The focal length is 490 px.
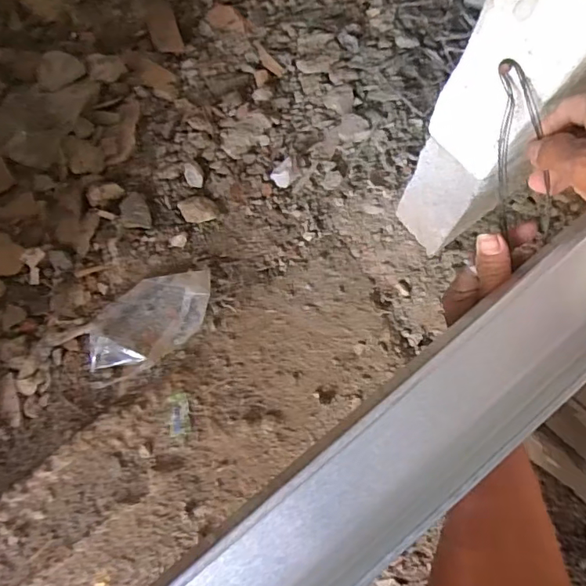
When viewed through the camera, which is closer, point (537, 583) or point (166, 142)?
point (537, 583)

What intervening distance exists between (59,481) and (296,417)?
278mm

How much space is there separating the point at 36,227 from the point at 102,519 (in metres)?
0.396

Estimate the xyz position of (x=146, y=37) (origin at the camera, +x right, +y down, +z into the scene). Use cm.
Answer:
(-23.5, -41.0, 79.0)

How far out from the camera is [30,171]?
713 millimetres

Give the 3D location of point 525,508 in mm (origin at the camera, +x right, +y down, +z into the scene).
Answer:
(144, 133, 304)

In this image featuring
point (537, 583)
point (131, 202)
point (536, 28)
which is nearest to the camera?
point (537, 583)

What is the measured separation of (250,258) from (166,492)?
300 millimetres

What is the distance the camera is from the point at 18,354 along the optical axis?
2.033ft

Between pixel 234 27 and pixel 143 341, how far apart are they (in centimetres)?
52.9

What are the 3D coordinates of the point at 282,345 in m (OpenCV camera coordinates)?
(-0.013, 0.066, 0.610)

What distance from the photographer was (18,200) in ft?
2.304

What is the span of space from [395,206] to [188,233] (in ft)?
0.912

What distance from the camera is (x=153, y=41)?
78.8 centimetres

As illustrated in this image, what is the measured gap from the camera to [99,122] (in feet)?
2.450

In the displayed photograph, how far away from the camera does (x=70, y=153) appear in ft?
2.370

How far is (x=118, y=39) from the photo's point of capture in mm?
794

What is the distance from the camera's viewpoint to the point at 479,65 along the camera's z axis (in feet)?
1.214

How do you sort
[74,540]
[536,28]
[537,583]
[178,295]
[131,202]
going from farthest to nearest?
[131,202], [178,295], [74,540], [536,28], [537,583]

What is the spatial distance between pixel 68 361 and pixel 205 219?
0.831ft

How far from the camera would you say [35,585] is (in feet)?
1.735

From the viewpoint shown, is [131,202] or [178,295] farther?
[131,202]

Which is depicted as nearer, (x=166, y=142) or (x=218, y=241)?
(x=218, y=241)
